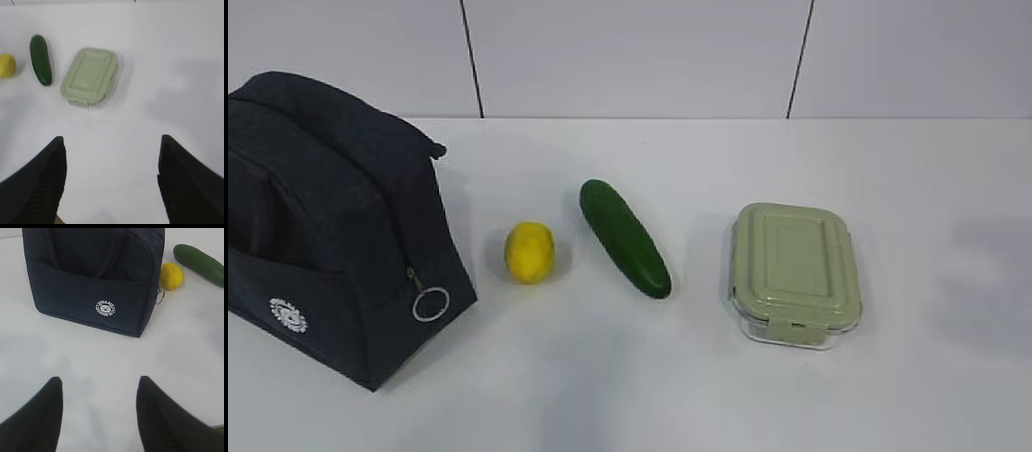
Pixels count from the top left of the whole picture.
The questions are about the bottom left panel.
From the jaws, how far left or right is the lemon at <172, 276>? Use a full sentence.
Seen from the wrist camera, the lemon at <172, 276> is offset from the fingertips by 15.7 centimeters right.
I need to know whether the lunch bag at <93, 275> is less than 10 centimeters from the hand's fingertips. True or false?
False.
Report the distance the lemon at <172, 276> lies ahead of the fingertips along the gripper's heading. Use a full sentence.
Only counting the approach direction, the lemon at <172, 276> is forward of the fingertip plane by 39.5 centimeters.
